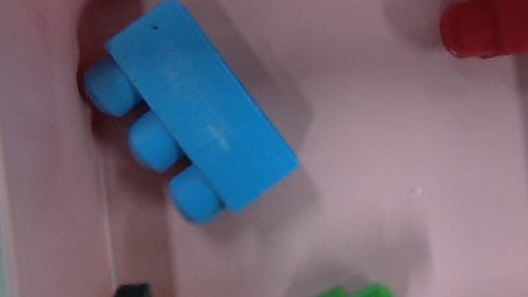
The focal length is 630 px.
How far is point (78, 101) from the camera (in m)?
0.283
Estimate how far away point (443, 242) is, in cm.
31.6
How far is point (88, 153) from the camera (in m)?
0.289
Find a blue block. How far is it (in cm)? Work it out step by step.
Position in the image: (165, 65)
Edges: (121, 32), (250, 203)
Size in the image = √((250 − 121)² + (203 − 32)²) = 214 px
True size ≈ 9.3 cm
Distance from the camera = focal length × true size / size in the image = 630 × 9.3 / 214 = 27.4 cm
